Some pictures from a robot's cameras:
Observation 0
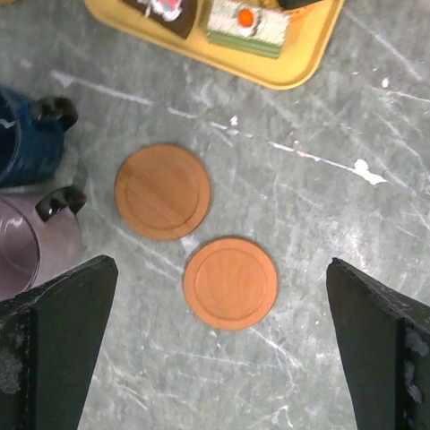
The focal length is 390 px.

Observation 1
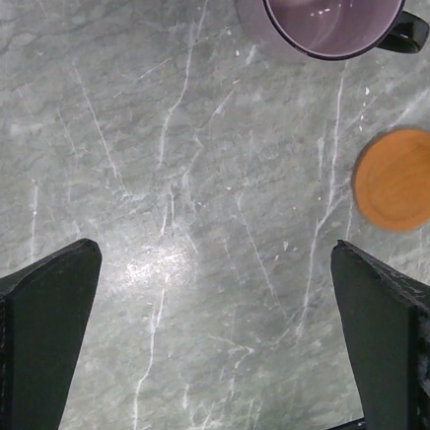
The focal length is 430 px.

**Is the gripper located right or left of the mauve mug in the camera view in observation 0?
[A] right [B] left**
A

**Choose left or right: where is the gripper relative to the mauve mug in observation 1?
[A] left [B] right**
A

